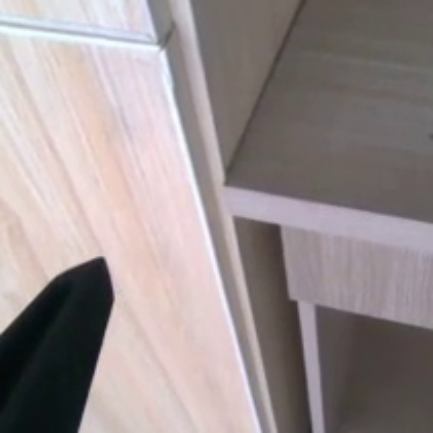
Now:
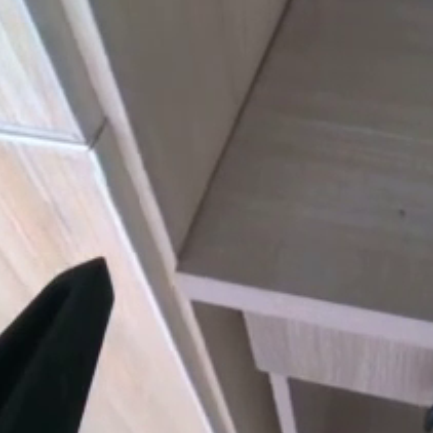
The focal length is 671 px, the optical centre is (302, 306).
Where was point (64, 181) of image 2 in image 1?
[133, 85]
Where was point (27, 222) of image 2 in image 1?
[92, 132]
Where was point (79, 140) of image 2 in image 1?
[151, 40]
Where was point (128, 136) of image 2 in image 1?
[192, 42]
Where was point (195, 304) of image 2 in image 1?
[237, 222]
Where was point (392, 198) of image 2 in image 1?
[422, 124]
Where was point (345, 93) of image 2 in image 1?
[377, 34]
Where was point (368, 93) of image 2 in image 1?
[398, 34]
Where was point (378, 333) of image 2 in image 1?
[410, 244]
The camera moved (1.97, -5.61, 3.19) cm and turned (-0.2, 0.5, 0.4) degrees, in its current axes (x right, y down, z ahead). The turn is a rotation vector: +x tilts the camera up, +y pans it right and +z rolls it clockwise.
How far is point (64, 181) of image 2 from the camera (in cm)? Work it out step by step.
Match in image 1: (133, 85)
Lens distortion: small
Corrected for the turn = (133, 85) rotated by (0.2, -0.5, -0.4) degrees = (125, 83)
Shift in y = 83 − 181 = -98 px
Pixels from centre = 83 − 306 = -223 px
Depth = (focal length × move down − pixels from centre × move ahead) / shift = (671 × (-5.61) − (-223) × 3.19) / (-98) = (-3764.31 − (-711.37)) / (-98) = -3052.94 / (-98) = 31.2 cm
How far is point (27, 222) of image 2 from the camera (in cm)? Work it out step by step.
Match in image 1: (92, 132)
Lens distortion: small
Corrected for the turn = (92, 132) rotated by (0.2, -0.5, -0.4) degrees = (84, 131)
Shift in y = 131 − 222 = -91 px
Pixels from centre = 131 − 306 = -175 px
Depth = (focal length × move down − pixels from centre × move ahead) / shift = (671 × (-5.61) − (-175) × 3.19) / (-91) = (-3764.31 − (-558.25)) / (-91) = -3206.06 / (-91) = 35.2 cm
